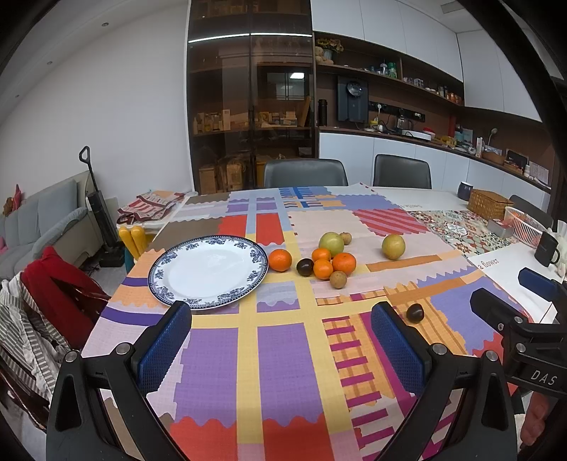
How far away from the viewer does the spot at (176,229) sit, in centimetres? ~52.9 centimetres
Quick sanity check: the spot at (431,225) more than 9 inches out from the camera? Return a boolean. true
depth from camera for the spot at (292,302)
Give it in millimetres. ~307 millimetres
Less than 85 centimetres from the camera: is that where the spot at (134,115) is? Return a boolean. false
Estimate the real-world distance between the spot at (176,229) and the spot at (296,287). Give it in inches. ~14.6 inches
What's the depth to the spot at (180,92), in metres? ~1.284 metres
